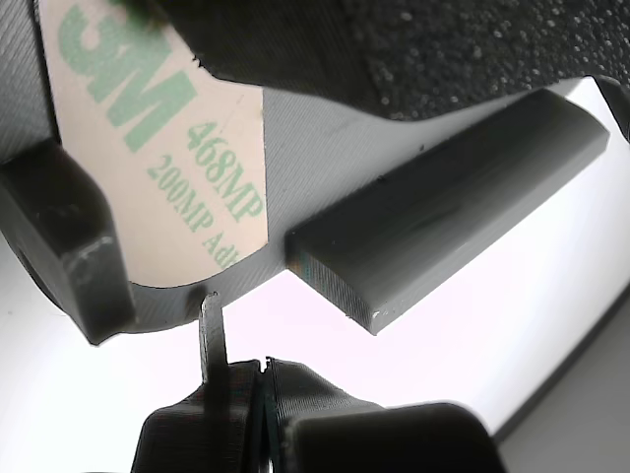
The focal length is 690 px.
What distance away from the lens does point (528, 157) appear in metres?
0.139

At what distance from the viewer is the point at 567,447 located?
67.4 cm

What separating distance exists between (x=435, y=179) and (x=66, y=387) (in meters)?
0.108

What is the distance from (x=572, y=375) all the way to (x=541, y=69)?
730 mm

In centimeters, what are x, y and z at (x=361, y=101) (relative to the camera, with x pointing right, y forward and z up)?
(0.3, 6.2, 1.4)

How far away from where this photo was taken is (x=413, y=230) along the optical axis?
0.119 metres

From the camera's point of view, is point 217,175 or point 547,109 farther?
point 547,109

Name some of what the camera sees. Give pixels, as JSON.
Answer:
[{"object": "film", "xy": [168, 147]}]

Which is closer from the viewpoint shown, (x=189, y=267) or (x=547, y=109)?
(x=189, y=267)

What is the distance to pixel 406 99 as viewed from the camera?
61mm

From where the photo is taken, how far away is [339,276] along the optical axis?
0.360 ft

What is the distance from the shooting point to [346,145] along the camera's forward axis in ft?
0.380

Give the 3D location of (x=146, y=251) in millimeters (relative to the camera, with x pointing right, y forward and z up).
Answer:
(-25, 93, 0)

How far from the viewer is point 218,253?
10.4 centimetres

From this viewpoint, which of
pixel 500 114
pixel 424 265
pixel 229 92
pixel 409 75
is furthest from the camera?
pixel 500 114

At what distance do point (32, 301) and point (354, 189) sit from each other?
0.078 meters

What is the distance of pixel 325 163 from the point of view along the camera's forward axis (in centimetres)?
11.4
